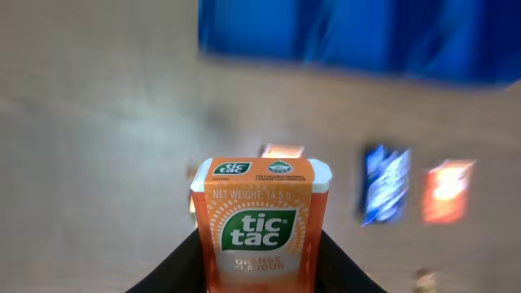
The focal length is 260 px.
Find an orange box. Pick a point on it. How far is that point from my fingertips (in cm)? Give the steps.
Where the fingertips would meet: at (255, 244), depth ~ 9.6 cm
Orange box: at (261, 194), depth ~ 6.9 cm
Ahead = object depth - fingertip depth = 6.9 - 9.6 = -2.7 cm
Right of the fingertips ~ 0.2 cm
Down from the fingertips ~ -2.3 cm
Total distance = sqrt(ahead**2 + right**2 + down**2) = sqrt((-2.7)**2 + 0.2**2 + (-2.3)**2) = 3.6 cm
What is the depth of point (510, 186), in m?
0.316
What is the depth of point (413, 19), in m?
0.275
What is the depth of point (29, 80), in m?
0.232
